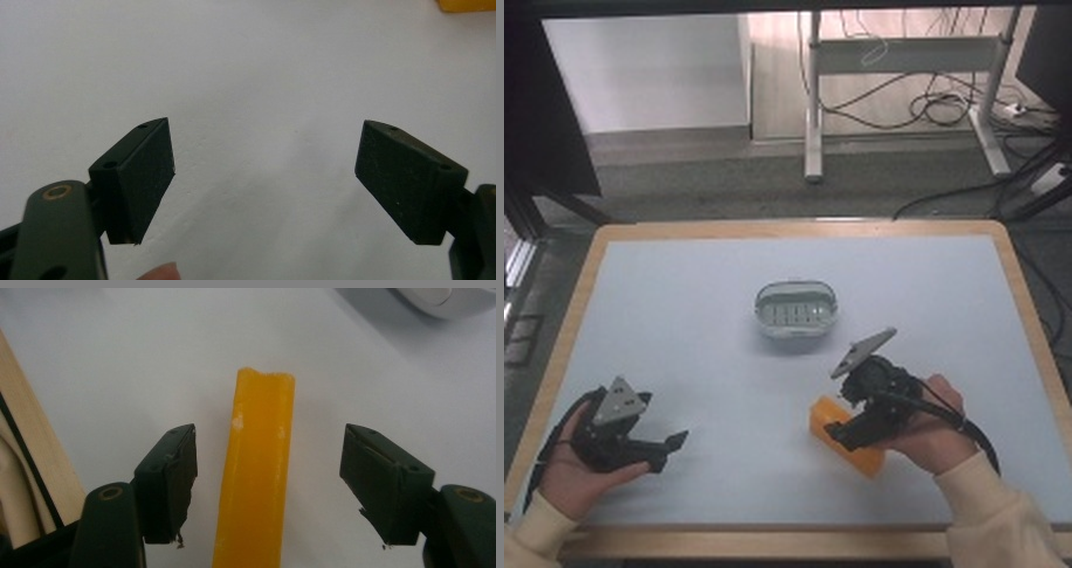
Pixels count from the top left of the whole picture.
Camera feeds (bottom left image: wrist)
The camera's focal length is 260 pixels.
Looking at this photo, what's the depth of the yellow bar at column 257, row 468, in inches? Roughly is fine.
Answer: 4 in
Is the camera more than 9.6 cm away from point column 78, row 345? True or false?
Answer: true
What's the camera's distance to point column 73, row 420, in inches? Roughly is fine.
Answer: 7 in
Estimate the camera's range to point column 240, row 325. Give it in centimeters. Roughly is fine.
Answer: 20 cm
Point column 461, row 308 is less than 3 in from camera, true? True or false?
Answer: false
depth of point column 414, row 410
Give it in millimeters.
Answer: 184 mm
